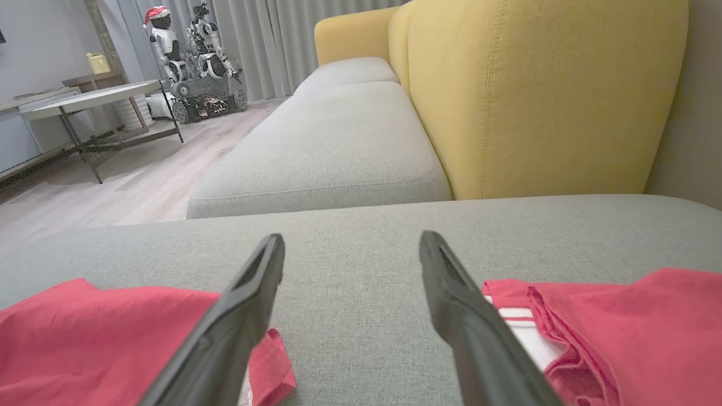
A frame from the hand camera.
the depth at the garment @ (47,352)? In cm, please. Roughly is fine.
24 centimetres.

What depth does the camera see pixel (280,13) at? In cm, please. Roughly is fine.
351 centimetres.

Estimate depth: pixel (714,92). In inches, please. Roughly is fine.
18 inches.

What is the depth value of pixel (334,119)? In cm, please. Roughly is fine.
98 centimetres.

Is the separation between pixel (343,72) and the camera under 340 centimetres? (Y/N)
Y.

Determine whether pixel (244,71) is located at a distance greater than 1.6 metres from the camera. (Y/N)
Y.

